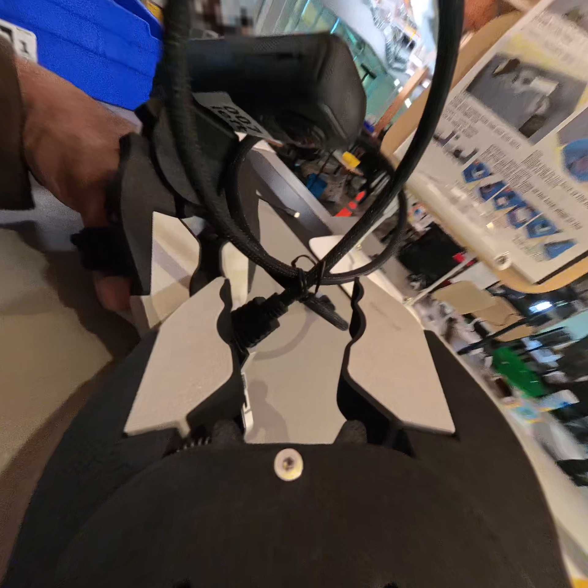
> Based on this photo, what's the distance between point [579, 10] and the black plug at [258, 321] (centimetres)? Tell me briefly.
Around 55.9 cm, point to point.
> Let me know the depth of the black plug at [258, 321]. [centimetres] Tell me briefly.
It's 12.8 cm away.
> How much larger is the depth of point [443, 188] than that of point [288, 95] (centimetres)? Tell me briefly.
It's 28.0 cm farther away.
